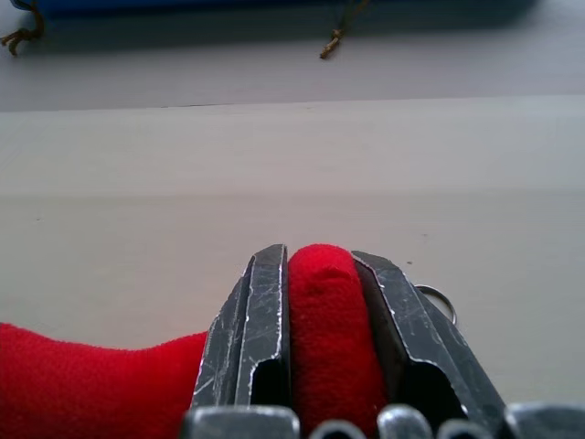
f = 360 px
Of the red fabric near <321, 312> and pixel <401, 236>, the more remote from the camera is pixel <401, 236>.
The depth of pixel <63, 400> is 0.075 m.
Judging by eye, pixel <293, 340> is 0.066 m from the camera.
Measured in 3D, the distance from pixel <143, 358> to the red fabric near <321, 312> is 0.044 m.
The depth of pixel <349, 386> is 0.063 m.
The picture puts pixel <297, 404> at a depth of 0.062 m.
